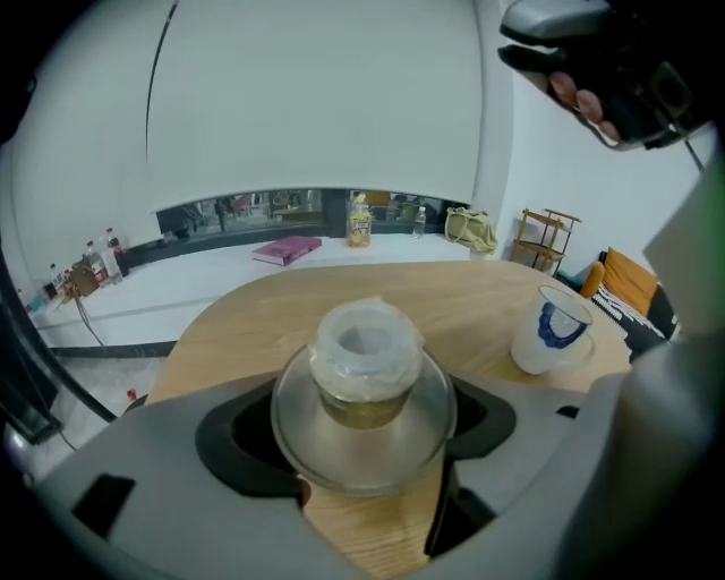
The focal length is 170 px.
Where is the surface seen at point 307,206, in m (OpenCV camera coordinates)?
(-0.304, -0.455, 0.883)

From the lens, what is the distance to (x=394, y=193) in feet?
2.583

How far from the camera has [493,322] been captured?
24.1cm

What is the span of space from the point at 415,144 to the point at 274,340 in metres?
0.989

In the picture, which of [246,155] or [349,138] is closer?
[246,155]

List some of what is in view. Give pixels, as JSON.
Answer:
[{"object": "small glass container", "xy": [365, 380]}, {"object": "white mug", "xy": [552, 332]}]

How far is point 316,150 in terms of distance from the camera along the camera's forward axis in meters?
0.568

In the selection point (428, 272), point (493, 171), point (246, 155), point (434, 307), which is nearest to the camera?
point (434, 307)

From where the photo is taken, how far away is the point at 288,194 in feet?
2.665

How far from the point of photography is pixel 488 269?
0.434 metres

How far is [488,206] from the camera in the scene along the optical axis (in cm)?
90.6

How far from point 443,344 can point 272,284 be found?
30.7cm

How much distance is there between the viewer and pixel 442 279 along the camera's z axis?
35.9 cm

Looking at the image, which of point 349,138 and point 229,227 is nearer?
point 349,138

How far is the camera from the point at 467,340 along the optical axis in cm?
21.0

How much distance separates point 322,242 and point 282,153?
0.406m

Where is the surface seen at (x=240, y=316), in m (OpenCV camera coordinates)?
(-0.183, 0.044, 0.226)

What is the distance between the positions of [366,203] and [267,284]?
0.543 m
